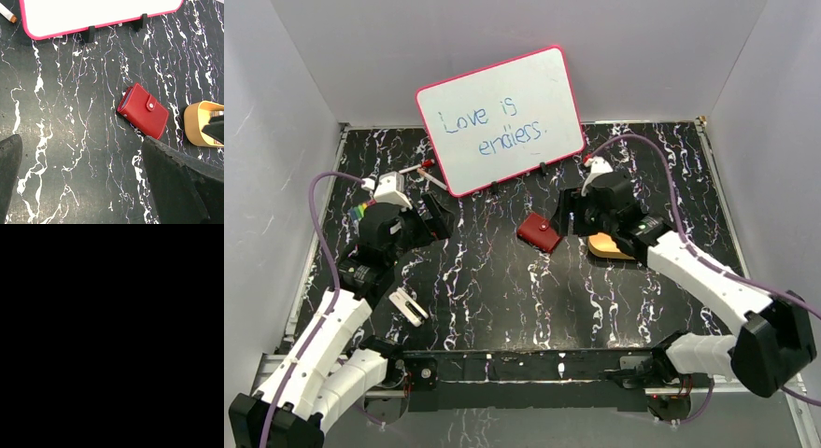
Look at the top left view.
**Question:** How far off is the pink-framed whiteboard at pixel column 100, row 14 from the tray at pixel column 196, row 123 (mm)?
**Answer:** 304 mm.

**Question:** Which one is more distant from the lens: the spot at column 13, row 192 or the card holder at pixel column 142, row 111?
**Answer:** The card holder at pixel column 142, row 111.

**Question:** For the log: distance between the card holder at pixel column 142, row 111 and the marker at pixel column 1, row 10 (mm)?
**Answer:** 310 mm.

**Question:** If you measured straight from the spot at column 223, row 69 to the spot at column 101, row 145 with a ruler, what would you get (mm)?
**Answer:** 494 mm.

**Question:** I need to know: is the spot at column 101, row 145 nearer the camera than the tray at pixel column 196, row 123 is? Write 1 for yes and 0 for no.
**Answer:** 1

